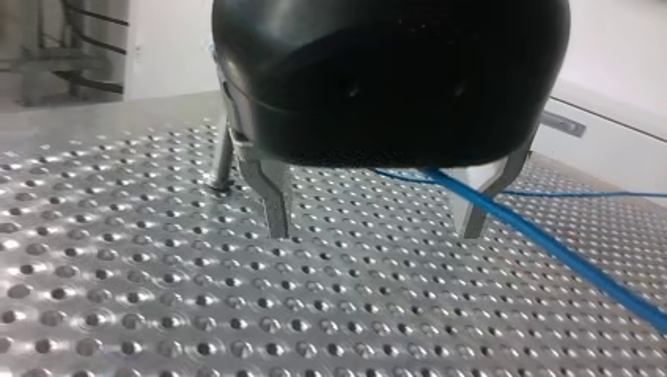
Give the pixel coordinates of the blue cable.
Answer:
(551, 242)

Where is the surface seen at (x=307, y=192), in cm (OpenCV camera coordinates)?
(-2.3, -0.8, 34.4)

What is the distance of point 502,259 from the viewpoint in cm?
34.6

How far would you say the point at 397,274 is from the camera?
0.286 meters

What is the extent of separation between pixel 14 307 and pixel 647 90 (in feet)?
4.449

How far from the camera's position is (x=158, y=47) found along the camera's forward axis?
5.029 ft

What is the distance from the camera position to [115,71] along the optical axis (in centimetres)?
194.8

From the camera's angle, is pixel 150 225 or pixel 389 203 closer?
pixel 150 225

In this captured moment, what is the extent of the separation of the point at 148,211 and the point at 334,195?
13.4 cm

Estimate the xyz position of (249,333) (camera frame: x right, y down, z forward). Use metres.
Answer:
(-0.039, 0.057, 0.208)

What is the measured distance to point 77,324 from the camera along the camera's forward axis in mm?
185

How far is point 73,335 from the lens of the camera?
0.180 metres

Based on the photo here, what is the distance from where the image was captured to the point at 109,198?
26.3 centimetres

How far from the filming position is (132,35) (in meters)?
1.570

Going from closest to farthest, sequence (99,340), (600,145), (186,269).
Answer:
(99,340) < (186,269) < (600,145)

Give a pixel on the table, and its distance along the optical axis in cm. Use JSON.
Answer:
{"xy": [158, 299], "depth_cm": 20.9}

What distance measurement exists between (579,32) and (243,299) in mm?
1263

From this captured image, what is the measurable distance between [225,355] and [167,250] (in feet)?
0.236

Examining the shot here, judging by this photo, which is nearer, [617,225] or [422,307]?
[422,307]
